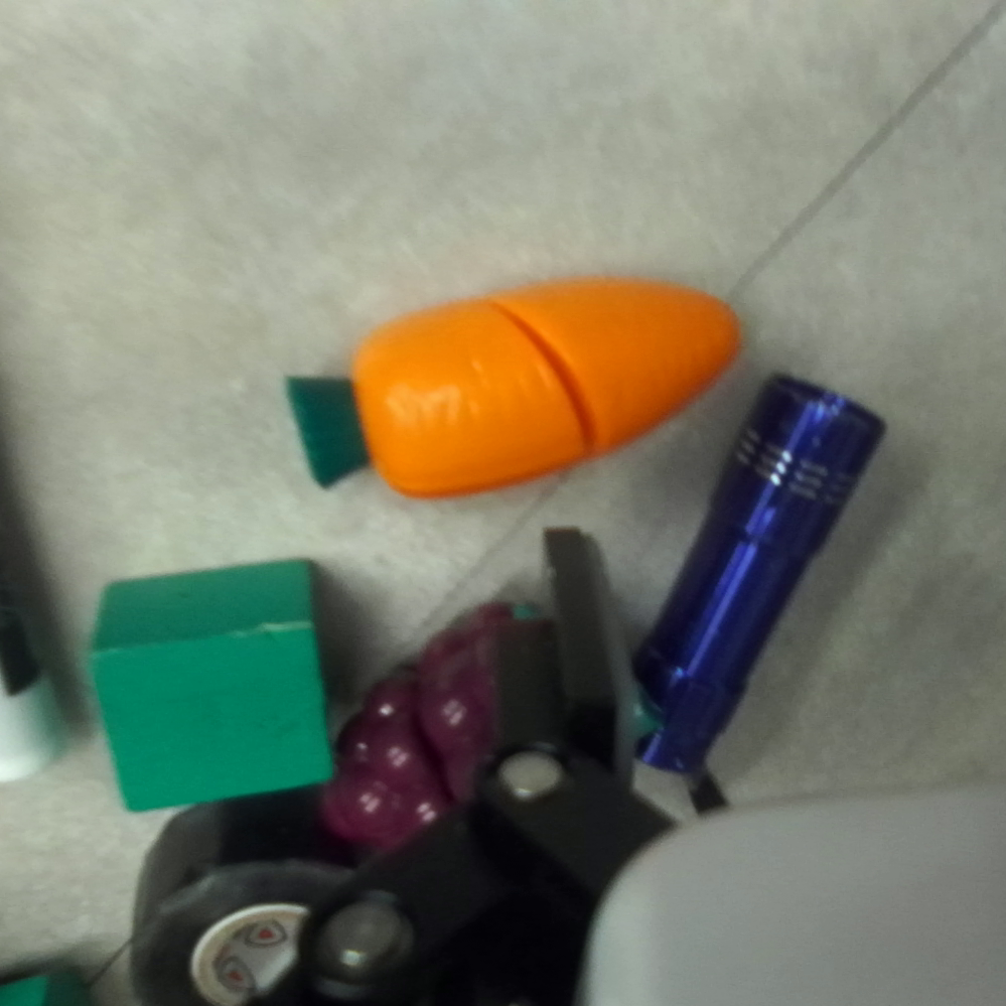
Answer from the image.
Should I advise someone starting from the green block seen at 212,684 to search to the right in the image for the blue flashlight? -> yes
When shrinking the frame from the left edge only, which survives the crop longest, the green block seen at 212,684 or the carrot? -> the carrot
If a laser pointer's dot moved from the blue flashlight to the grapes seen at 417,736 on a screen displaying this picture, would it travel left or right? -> left
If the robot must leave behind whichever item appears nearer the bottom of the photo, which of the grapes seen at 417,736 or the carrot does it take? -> the carrot
